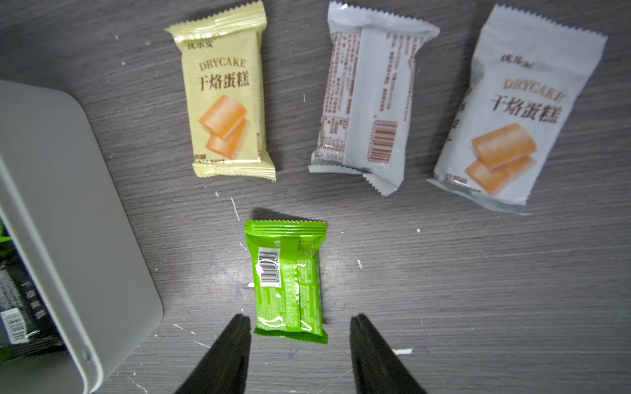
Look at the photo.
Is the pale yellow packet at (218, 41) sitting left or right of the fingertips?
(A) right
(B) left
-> B
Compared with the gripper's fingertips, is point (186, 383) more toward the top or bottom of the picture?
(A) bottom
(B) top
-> A
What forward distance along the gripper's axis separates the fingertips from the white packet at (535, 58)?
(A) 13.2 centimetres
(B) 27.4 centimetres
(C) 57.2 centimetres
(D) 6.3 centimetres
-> D
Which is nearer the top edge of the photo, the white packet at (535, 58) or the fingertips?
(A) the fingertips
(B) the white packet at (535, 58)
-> B
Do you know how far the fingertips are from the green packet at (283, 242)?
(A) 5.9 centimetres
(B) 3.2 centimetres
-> A
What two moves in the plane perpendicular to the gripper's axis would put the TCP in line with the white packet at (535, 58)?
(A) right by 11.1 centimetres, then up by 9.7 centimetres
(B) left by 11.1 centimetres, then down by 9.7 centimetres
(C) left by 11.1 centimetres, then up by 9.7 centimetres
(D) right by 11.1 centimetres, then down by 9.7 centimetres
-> A
